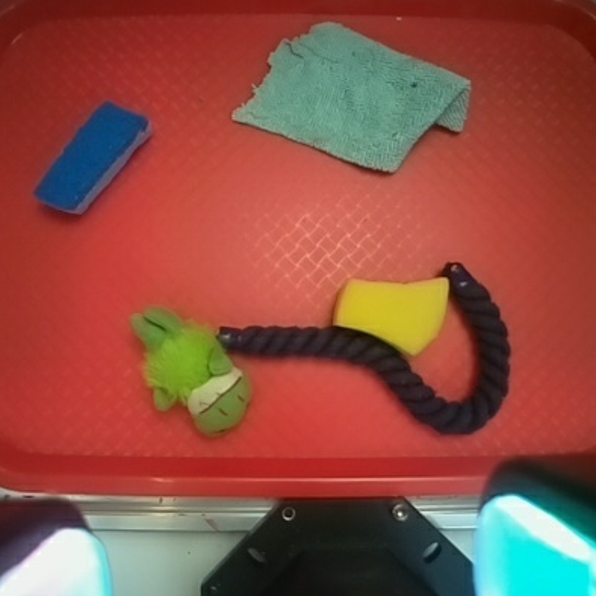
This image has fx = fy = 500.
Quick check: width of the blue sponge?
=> roughly 30 millimeters
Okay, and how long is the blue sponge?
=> Best guess, 68 millimeters.
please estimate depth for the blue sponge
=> Roughly 268 millimeters from the viewpoint.
